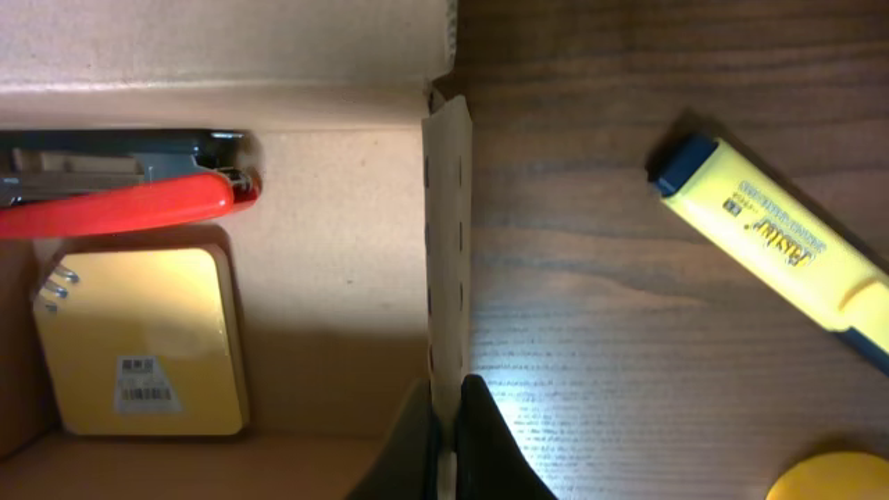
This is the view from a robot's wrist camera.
In this image, the depth of the yellow notepad is roughly seventeen centimetres.
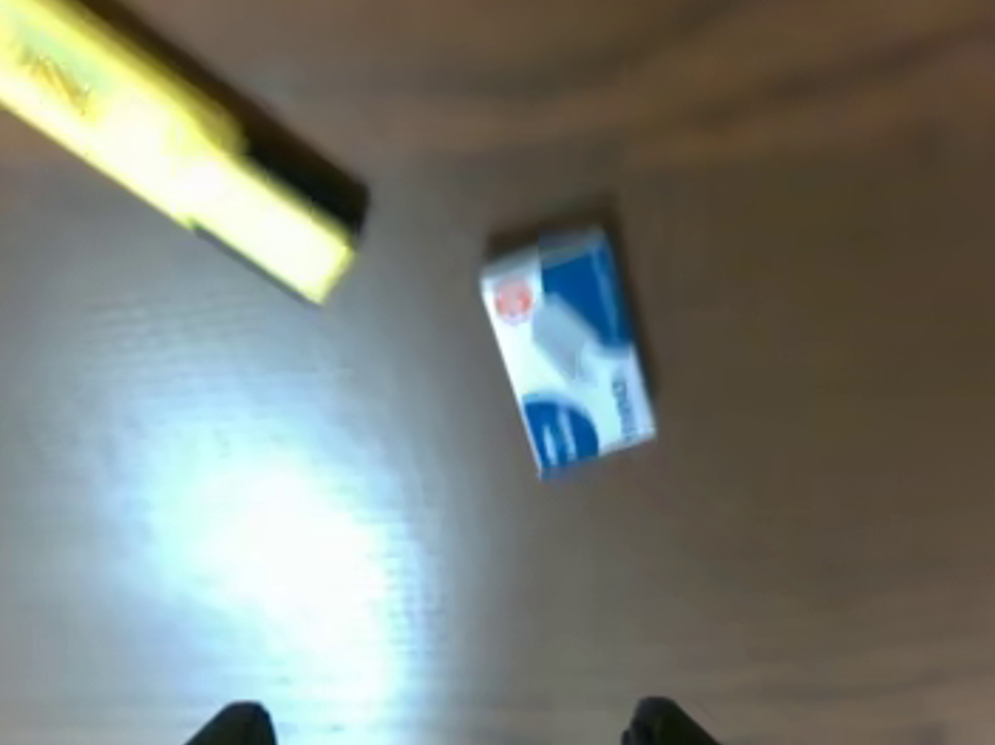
In this image, the depth of the box seen at <551, 287> is roughly twenty-one centimetres.
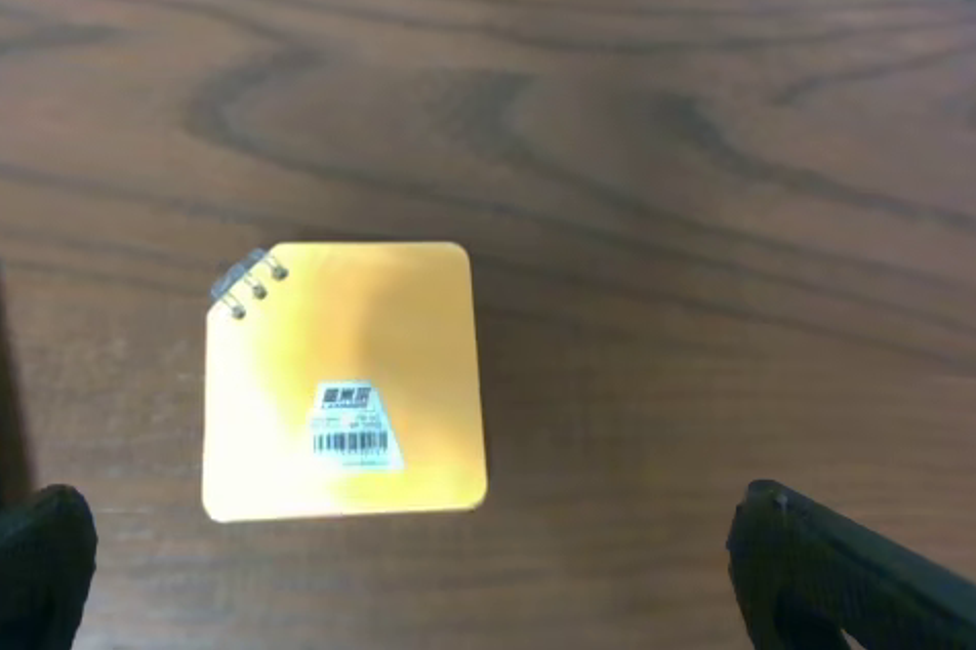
In this image, the depth of the yellow notepad is roughly twenty centimetres.
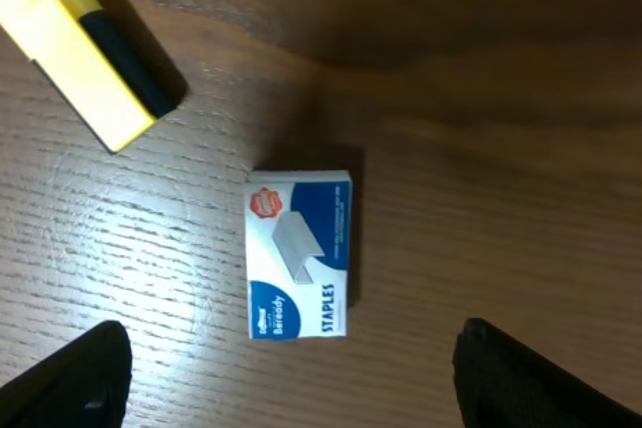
In this image, the depth of the box is roughly thirteen centimetres.
